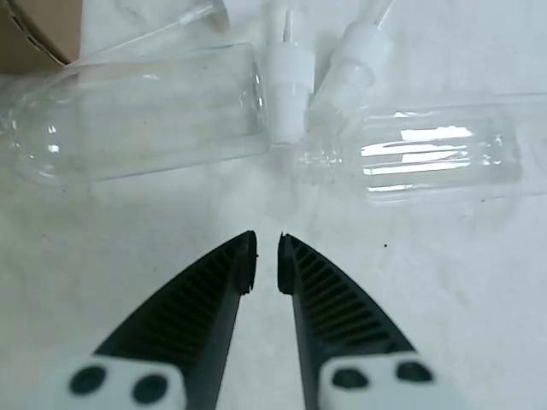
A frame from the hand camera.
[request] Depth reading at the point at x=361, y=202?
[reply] Maybe 190 mm.
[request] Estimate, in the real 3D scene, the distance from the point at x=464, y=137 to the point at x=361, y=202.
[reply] The distance is about 65 mm.
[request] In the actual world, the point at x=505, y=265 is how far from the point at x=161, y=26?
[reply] Just about 204 mm.
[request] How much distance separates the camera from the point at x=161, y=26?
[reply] About 190 mm.
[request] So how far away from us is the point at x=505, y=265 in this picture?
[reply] 187 mm or so.
